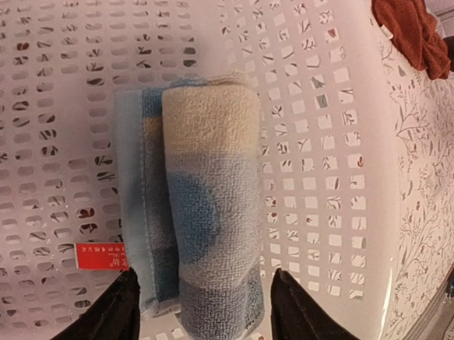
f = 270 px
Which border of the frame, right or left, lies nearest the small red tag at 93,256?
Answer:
Left
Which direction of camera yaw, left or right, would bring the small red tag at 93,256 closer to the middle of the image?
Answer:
Left
